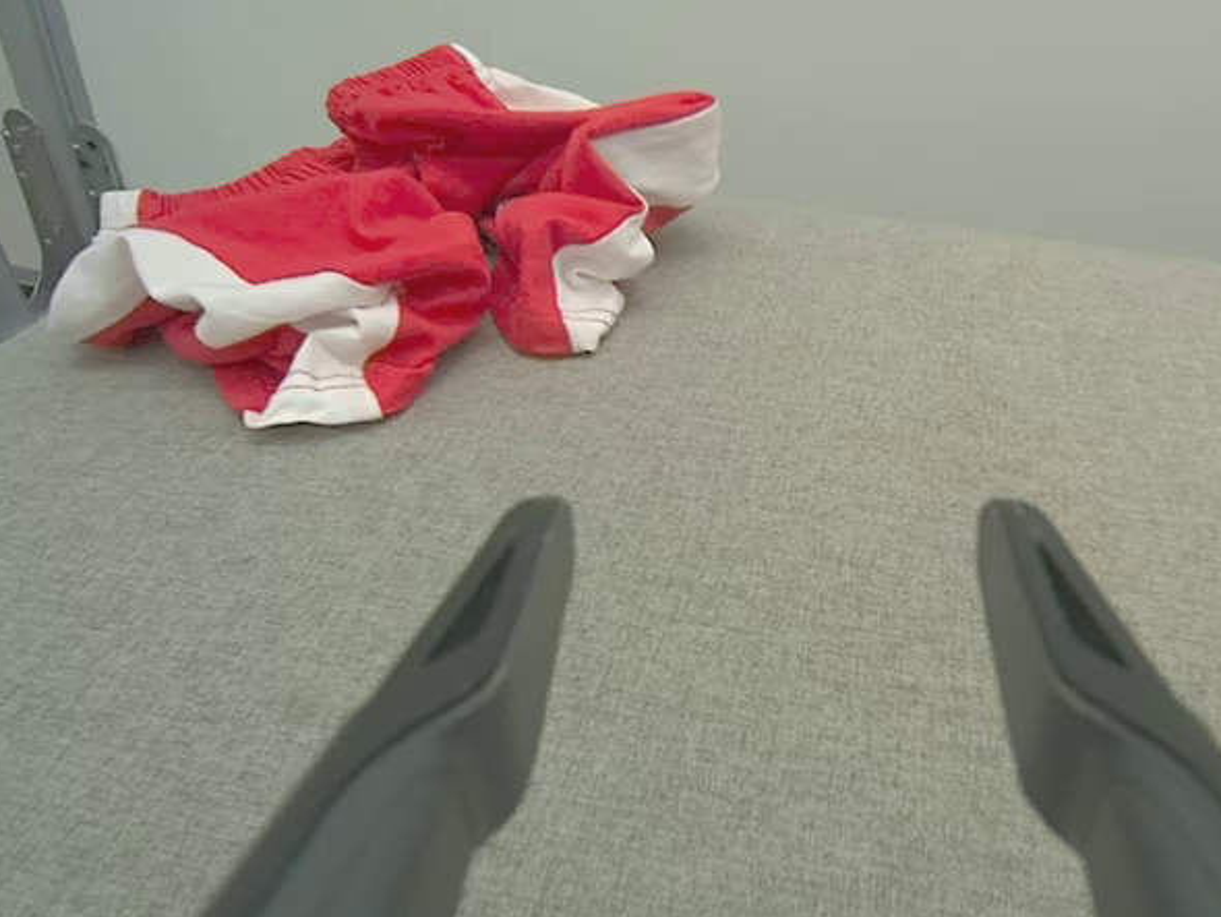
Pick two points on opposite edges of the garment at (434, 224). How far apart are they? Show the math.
Actual span ~ 21.8 cm
Edges: (78, 340), (718, 133)
Span in pixels = sqrt((718 - 78)**2 + (340 - 133)**2) = 673 px
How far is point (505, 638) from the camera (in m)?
0.089
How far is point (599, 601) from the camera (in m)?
0.239
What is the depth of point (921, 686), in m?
0.228
